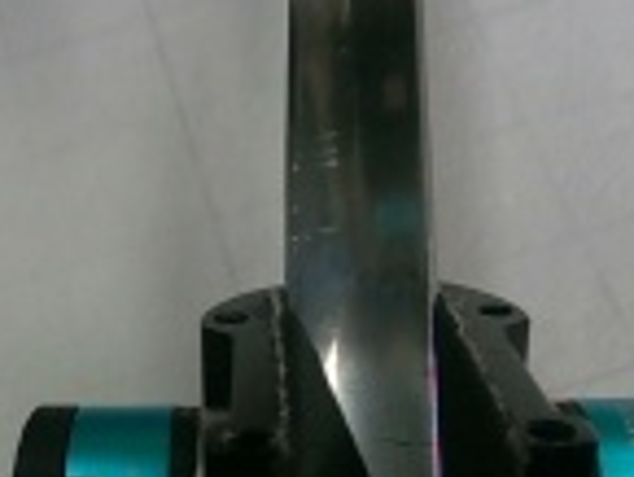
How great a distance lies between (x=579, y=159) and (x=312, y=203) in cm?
6.1

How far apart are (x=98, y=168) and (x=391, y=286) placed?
71 mm

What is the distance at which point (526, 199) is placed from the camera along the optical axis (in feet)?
0.452

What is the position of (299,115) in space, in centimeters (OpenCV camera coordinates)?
(-0.2, -1.2, 9.6)

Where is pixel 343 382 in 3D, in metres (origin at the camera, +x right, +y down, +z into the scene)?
(0.002, 0.013, 0.085)

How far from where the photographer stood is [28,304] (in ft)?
0.445

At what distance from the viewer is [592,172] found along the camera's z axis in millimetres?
139

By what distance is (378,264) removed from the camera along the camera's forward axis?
0.293 feet

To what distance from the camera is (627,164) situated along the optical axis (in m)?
0.139

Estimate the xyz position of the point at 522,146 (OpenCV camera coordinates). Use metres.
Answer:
(0.029, -0.013, 0.141)

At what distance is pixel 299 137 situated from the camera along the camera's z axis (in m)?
0.095

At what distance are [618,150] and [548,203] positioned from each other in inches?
0.52

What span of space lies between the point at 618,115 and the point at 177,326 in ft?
0.232

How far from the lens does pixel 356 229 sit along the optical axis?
0.091m

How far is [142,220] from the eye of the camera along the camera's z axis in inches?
5.53

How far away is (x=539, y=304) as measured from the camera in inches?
5.13
